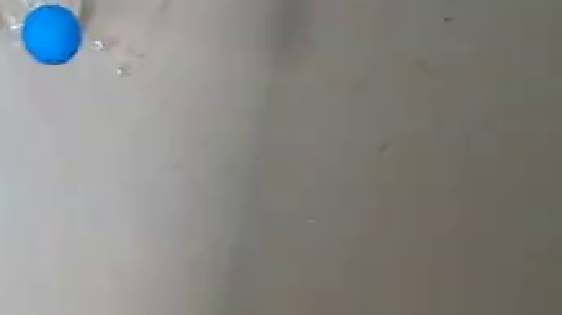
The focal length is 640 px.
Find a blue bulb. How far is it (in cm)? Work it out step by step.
Pixel: (51, 33)
Endpoints: (51, 5), (51, 64)
Size in the image = 64 - 5 = 59 px
Real size ≈ 3.3 cm
Distance from the camera = focal length * real size / size in the image = 640 * 3.3 / 59 = 35.8 cm
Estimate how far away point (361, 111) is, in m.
0.54
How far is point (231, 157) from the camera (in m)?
0.56
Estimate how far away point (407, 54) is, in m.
0.53
